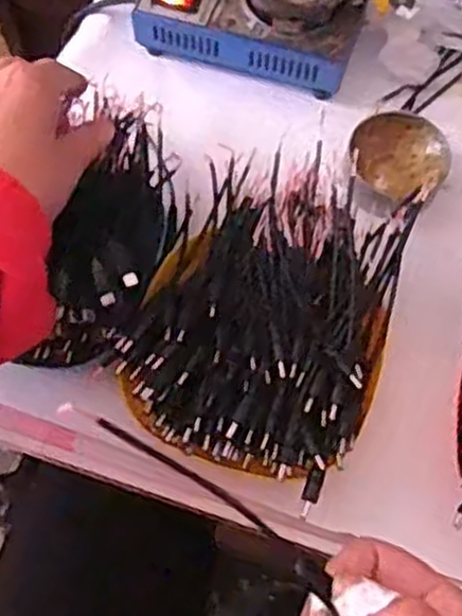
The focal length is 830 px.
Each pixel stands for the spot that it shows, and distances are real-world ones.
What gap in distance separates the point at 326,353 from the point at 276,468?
0.213 feet

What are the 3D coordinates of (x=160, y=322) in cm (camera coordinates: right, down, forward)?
(-3.7, 0.8, 43.6)

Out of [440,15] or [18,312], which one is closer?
[18,312]

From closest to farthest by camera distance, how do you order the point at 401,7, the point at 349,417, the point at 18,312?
the point at 18,312 → the point at 349,417 → the point at 401,7

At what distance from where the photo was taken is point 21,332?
379mm

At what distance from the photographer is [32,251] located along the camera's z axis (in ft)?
1.18

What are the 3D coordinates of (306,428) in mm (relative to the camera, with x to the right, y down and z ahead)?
(38, 61, 426)

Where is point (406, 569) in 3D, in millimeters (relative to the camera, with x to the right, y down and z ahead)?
(67, 100, 323)

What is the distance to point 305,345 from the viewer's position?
43.7cm

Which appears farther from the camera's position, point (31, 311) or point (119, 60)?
point (119, 60)

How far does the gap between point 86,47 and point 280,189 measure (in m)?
0.21

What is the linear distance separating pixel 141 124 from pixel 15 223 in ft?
0.57

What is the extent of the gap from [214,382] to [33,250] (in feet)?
0.38

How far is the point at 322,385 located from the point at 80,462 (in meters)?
0.14

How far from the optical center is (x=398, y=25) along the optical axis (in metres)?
0.55

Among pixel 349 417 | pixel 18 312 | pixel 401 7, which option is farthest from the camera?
pixel 401 7

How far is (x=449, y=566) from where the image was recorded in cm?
45.1

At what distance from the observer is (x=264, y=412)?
42.2 cm

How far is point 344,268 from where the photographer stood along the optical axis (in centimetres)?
46.0

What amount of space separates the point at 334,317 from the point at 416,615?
0.625ft

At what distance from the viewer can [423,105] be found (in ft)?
1.85

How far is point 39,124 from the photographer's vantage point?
1.277ft

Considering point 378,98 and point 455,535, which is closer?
point 455,535
